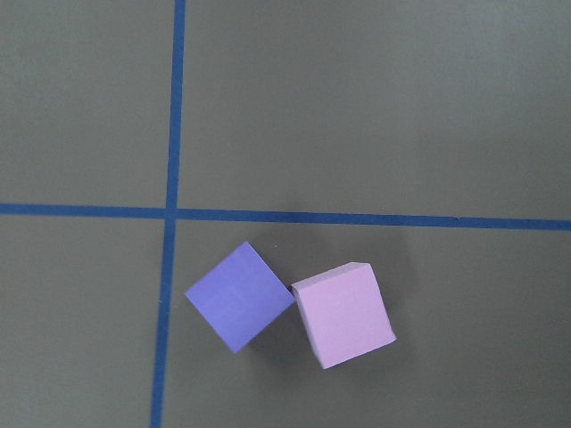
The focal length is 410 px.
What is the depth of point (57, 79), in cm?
34.5
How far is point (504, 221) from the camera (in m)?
0.375
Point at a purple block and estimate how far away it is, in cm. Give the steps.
Pixel: (241, 296)
Edges: (209, 323), (270, 271)
Size in pixels = √((270 − 209)² + (323 − 271)²) = 80 px
Actual size ≈ 5.4 cm
Depth = focal length × actual size ÷ size in pixels = 410 × 5.4 ÷ 80 = 27.7 cm
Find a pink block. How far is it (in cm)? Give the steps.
Pixel: (340, 300)
Edges: (305, 327), (381, 299)
Size in pixels = √((381 − 305)² + (327 − 299)²) = 81 px
Actual size ≈ 5.5 cm
Depth = focal length × actual size ÷ size in pixels = 410 × 5.5 ÷ 81 = 27.8 cm
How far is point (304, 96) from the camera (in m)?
0.365
